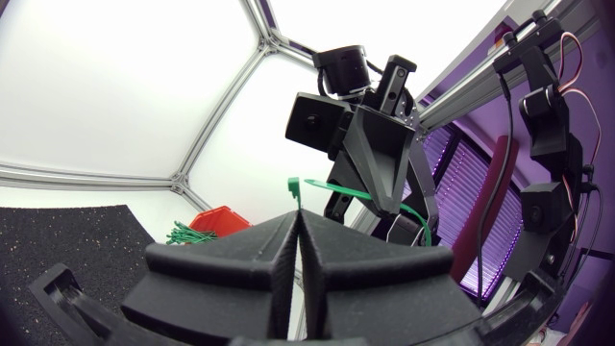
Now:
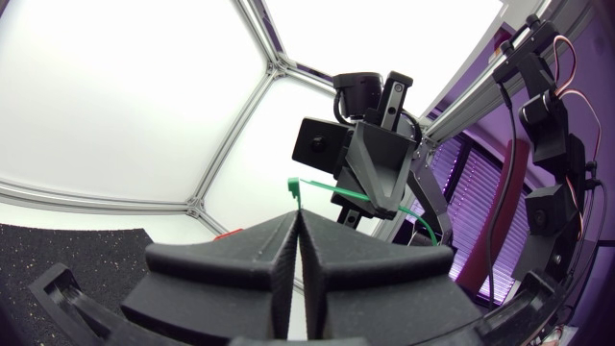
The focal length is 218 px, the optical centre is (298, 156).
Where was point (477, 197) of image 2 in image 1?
[463, 189]
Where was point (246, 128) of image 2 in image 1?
[234, 104]
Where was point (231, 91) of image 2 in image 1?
[220, 66]
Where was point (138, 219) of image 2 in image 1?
[121, 195]
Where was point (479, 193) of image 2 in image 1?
[465, 185]
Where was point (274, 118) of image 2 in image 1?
[263, 95]
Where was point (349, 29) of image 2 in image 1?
[345, 8]
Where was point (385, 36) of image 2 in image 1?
[383, 17]
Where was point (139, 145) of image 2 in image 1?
[124, 119]
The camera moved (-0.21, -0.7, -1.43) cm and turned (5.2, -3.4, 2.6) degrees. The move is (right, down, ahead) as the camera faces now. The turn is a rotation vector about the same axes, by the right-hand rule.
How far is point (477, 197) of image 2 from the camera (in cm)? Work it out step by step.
Same point in image 1: (463, 189)
Lens distortion: too large to triangulate
Depth: about 205.8 cm
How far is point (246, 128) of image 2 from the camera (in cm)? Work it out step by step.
Same point in image 1: (234, 104)
Lens distortion: small
Without the rotation = (234, 104) rotated by (-5.2, 3.4, -2.6) degrees = (247, 128)
Disparity in x = 247 - 246 = 1 px, too small to triangulate
Depth: about 92.1 cm
